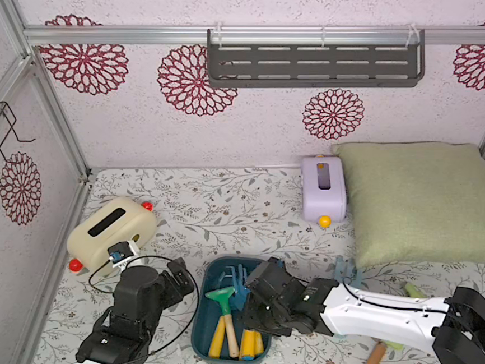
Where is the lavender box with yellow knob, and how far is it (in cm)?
(323, 190), 105.7 cm
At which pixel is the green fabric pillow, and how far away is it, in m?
(411, 204), 0.985 m
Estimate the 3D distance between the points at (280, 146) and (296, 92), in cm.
18.5
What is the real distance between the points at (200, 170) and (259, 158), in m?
0.179
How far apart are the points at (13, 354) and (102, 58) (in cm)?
71.4
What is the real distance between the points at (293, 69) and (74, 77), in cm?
55.2
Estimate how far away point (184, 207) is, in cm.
115.4
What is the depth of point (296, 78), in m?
0.952
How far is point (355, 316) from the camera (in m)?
0.580
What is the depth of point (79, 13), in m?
0.922
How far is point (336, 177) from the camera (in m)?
1.086
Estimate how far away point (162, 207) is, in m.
1.155
